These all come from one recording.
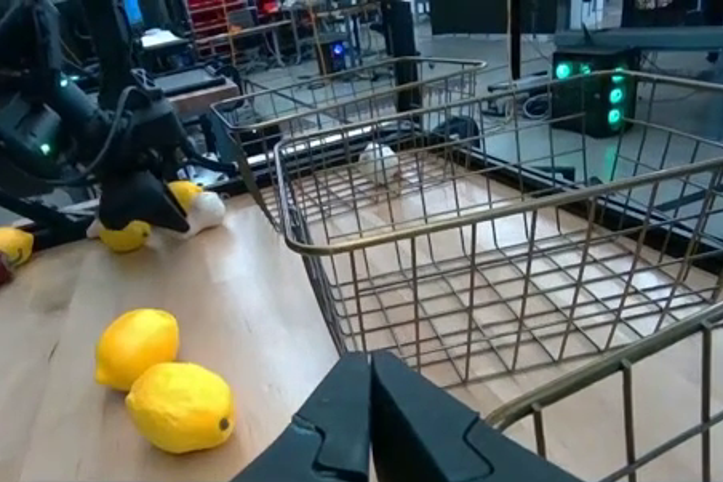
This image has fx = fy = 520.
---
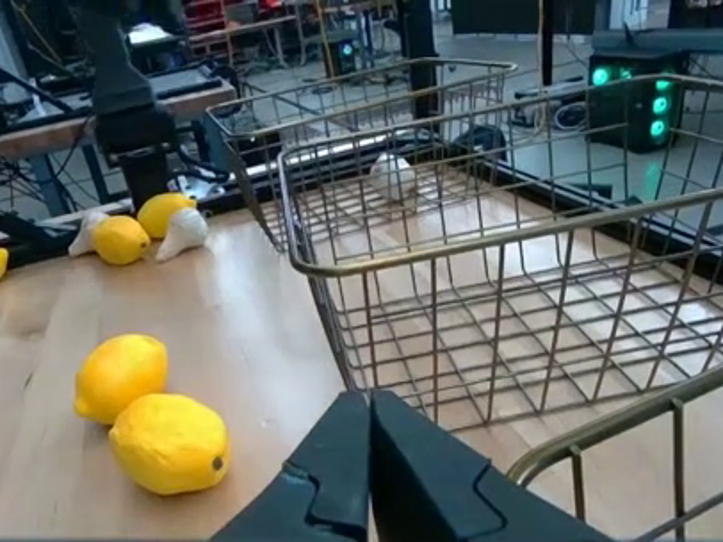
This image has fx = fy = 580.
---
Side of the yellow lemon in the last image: left.
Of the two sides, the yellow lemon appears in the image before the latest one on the left.
